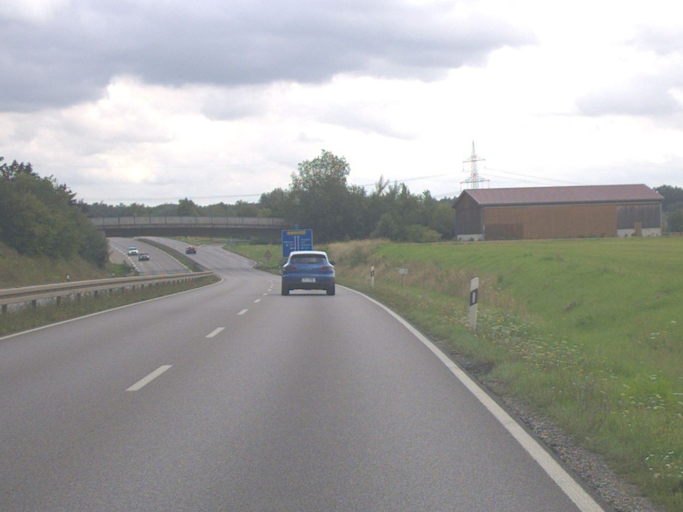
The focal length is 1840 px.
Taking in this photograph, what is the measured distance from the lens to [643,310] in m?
35.8

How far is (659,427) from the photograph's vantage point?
1429 cm

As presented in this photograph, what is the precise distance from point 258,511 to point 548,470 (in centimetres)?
252

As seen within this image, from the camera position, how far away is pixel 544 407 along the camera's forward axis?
1747 centimetres

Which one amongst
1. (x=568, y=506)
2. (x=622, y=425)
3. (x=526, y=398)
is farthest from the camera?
(x=526, y=398)

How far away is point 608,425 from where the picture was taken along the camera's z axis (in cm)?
1452

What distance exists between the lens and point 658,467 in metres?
12.4

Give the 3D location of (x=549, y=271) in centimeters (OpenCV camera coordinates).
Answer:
(714, 53, 6288)

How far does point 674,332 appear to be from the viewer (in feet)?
93.3

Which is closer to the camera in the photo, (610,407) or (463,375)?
(610,407)

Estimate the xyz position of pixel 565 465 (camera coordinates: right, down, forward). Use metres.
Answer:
(1.55, 1.44, 12.68)

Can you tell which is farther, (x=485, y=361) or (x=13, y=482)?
(x=485, y=361)

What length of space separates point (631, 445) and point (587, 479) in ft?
5.96

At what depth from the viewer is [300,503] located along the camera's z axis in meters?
11.0

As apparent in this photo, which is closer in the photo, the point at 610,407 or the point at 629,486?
the point at 629,486

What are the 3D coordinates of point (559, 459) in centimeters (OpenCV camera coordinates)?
(155, 143, 1304)

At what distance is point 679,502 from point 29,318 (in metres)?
26.7

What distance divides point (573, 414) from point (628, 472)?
3.92 metres

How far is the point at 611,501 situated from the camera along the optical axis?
10892 millimetres

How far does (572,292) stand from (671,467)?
3881 cm

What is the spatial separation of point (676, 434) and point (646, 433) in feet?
1.91

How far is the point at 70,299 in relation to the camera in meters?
44.0

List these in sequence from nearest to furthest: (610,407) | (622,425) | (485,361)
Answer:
1. (622,425)
2. (610,407)
3. (485,361)
